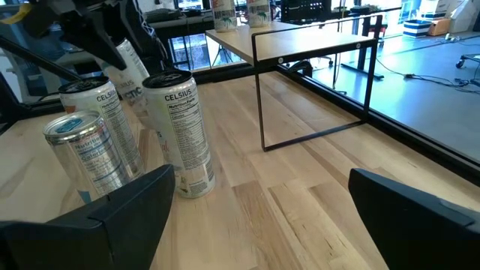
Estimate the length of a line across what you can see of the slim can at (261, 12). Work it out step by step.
Physical span ≈ 5.5 cm
Edges: (248, 13), (270, 12)
Apparent span = √((270 - 248)² + (13 - 12)²) = 22 px
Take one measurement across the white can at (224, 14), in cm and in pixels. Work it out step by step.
Physical span ≈ 5.2 cm
Edges: (213, 16), (234, 14)
Apparent span = √((234 - 213)² + (16 - 14)²) = 21 px
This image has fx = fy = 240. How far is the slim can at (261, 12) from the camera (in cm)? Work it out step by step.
Distance from the camera = focal length × physical span / apparent span = 240 × 5.5 / 22 = 60.0 cm
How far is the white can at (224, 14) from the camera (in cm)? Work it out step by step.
Distance from the camera = focal length × physical span / apparent span = 240 × 5.2 / 21 = 59.4 cm
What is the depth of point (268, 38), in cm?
43.8
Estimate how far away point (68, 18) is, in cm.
28.6
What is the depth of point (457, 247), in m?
0.062
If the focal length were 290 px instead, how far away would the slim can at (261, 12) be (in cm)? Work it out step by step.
Distance from the camera = focal length × physical span / apparent span = 290 × 5.5 / 22 = 72.5 cm
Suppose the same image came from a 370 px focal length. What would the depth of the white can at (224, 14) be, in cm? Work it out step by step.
Distance from the camera = focal length × physical span / apparent span = 370 × 5.2 / 21 = 91.6 cm
